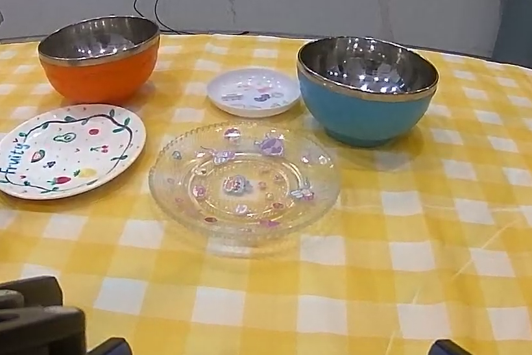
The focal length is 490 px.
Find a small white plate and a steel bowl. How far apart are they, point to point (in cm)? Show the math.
Small white plate: at (67, 152), depth ≈ 39.3 cm
Steel bowl: at (355, 102), depth ≈ 38.0 cm
Difference across the image ≈ 24.9 cm
Depth difference = 39.3 - 38.0 = 1.3 cm
Total distance = sqrt(difference across the image^2 + depth difference^2) = sqrt(24.9^2 + 1.3^2) = 24.9 cm
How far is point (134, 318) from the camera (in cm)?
27.9
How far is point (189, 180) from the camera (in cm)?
37.5
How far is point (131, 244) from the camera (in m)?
0.325
